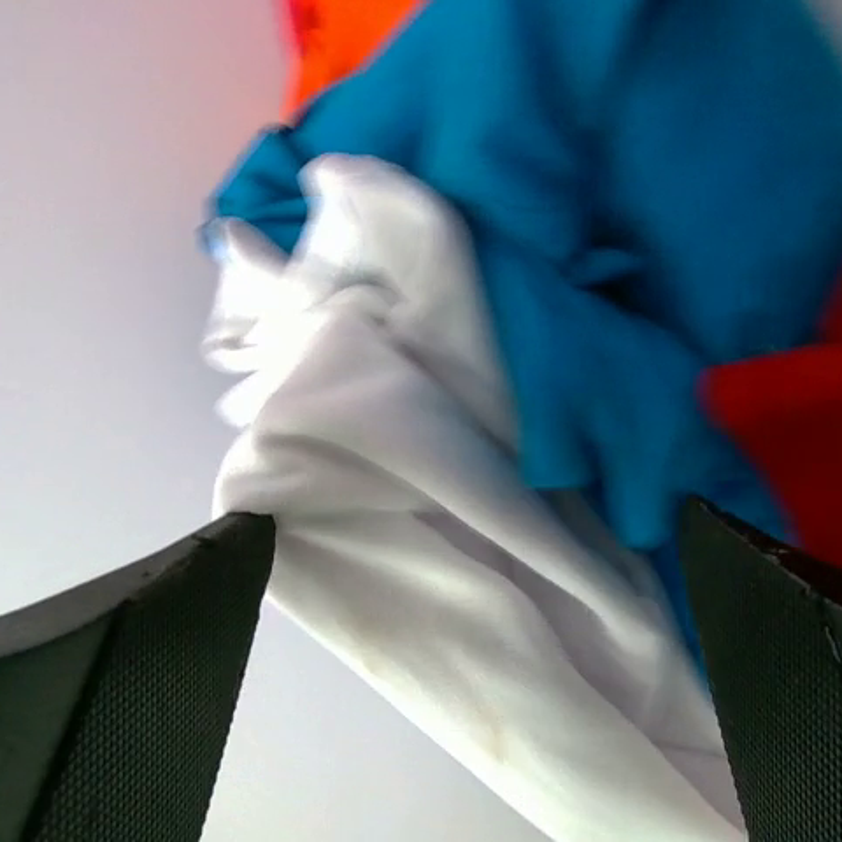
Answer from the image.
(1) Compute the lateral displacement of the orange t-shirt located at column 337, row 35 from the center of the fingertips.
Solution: left by 4.3 cm
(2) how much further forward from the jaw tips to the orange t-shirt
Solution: 14.9 cm
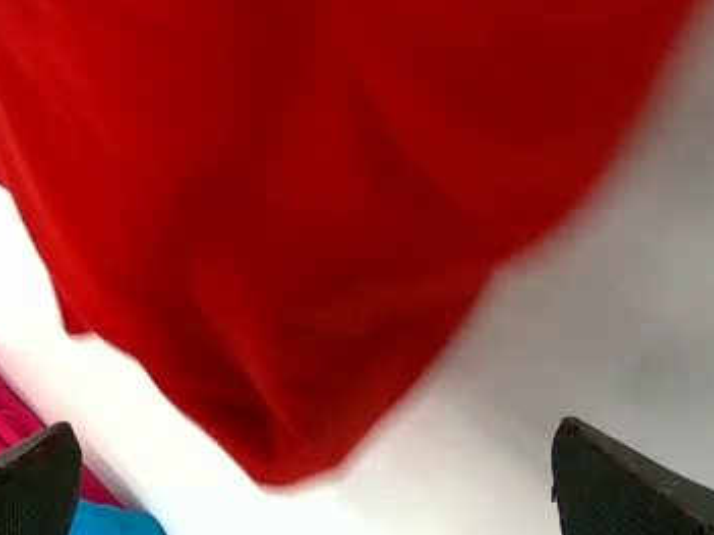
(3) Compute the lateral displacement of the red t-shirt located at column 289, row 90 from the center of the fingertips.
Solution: left by 0.3 cm
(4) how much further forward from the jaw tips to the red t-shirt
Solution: 3.6 cm
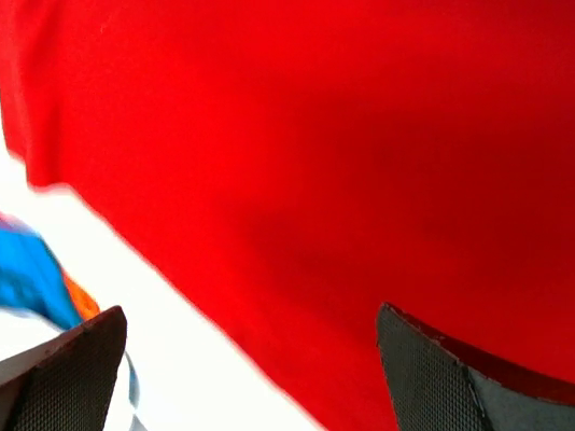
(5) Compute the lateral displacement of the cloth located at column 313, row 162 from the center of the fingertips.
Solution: right by 2.7 cm
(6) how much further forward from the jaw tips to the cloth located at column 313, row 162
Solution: 6.3 cm
